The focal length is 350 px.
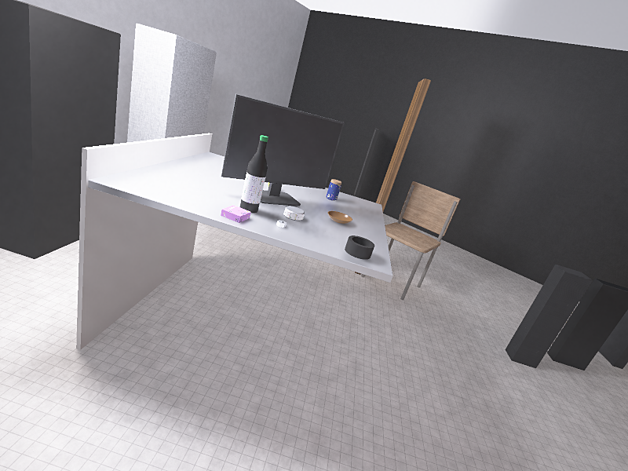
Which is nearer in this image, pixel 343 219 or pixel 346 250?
pixel 346 250

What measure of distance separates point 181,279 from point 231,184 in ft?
2.851

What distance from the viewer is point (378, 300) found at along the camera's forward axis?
2672mm

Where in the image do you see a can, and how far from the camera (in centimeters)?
(293, 213), 143.7 centimeters

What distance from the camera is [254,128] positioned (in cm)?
145.6

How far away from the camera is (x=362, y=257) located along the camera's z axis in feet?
4.144

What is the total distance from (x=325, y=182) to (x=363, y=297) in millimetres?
1199

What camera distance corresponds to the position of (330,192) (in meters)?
1.904

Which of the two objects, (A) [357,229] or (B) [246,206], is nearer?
(B) [246,206]

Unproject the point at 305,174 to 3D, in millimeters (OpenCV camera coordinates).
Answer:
(-40, -296, 1688)

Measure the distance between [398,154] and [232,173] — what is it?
60.83 inches

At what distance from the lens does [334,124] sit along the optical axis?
1643 millimetres

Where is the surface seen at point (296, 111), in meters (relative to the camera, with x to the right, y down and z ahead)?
(-0.077, -0.545, 1.517)

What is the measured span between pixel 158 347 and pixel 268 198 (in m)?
0.883

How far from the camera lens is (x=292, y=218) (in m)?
1.445

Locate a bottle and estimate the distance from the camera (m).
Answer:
(255, 178), 1.342 m

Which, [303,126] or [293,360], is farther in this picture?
[293,360]

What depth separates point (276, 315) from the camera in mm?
2135

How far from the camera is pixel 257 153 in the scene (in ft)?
4.363

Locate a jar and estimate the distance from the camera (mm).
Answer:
(334,190), 1895 mm
